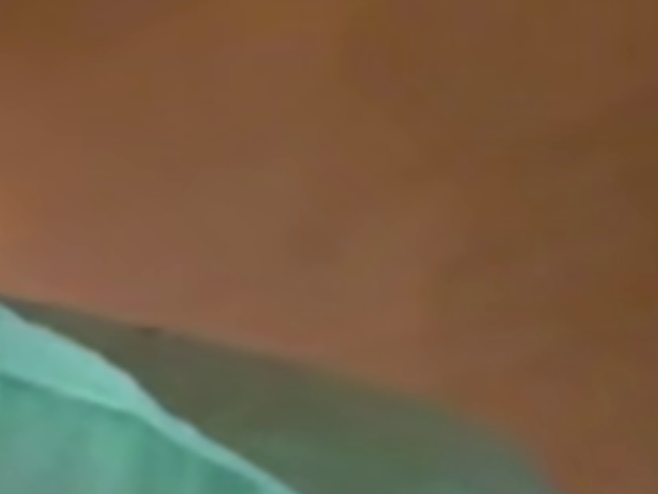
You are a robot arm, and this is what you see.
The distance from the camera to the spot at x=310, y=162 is 8.4 inches.
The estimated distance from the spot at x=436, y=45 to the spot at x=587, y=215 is 2.1 inches.
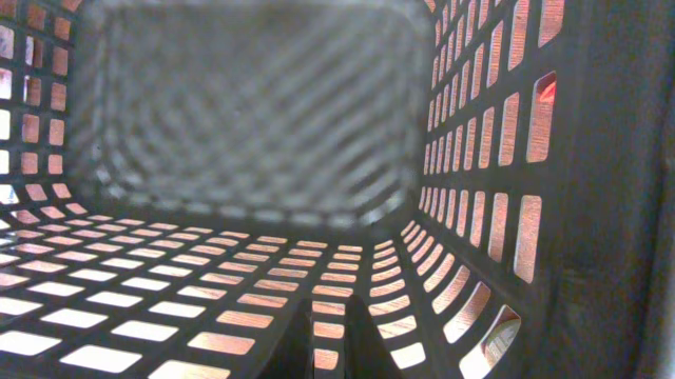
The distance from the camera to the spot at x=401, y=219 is 12.3 inches.
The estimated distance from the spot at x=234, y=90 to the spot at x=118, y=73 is 5.1 inches.
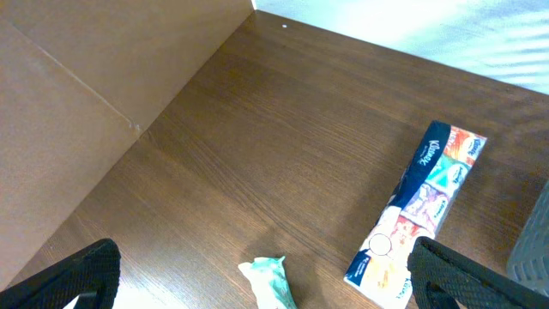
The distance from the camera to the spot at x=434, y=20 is 18.1 inches.
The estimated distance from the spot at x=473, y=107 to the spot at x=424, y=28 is 6.3 inches.
